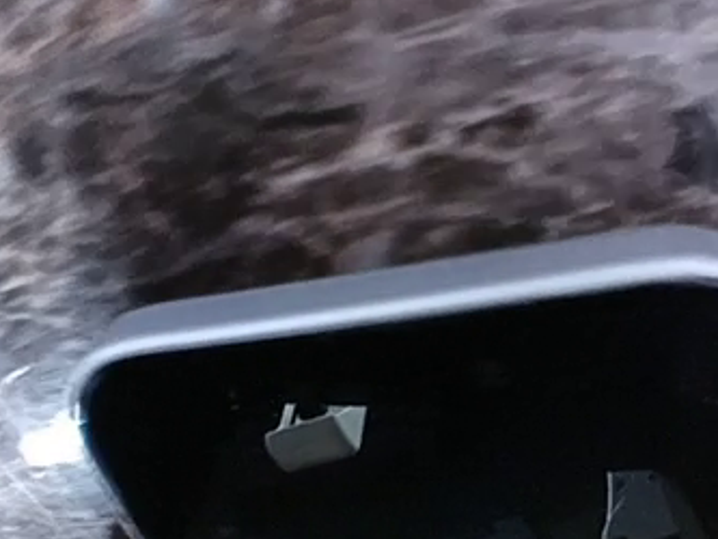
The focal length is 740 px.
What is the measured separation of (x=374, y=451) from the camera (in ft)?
0.247

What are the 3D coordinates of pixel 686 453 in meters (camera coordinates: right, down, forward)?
(0.035, 0.020, 0.072)

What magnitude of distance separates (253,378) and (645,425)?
0.132 feet

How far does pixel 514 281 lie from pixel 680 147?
19mm

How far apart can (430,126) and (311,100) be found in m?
0.011

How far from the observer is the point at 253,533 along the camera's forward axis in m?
0.084

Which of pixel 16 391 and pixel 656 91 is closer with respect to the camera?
pixel 656 91

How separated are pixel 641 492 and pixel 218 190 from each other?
0.055 metres

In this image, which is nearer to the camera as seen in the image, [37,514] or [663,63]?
[663,63]

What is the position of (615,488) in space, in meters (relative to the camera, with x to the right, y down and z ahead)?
(0.027, 0.024, 0.075)

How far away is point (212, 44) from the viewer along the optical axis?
0.061 metres

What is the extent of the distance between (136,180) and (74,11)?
1.7 centimetres

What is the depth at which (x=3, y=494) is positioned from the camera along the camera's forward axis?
0.093 m

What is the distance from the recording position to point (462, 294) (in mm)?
67

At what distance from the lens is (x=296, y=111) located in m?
0.063

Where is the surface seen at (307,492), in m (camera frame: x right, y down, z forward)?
(-0.006, 0.025, 0.079)

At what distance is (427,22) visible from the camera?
0.058 m

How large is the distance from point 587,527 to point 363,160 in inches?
1.89

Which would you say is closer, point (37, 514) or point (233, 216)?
point (233, 216)

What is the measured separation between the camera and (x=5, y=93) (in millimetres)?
65

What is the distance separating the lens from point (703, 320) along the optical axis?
0.211 ft
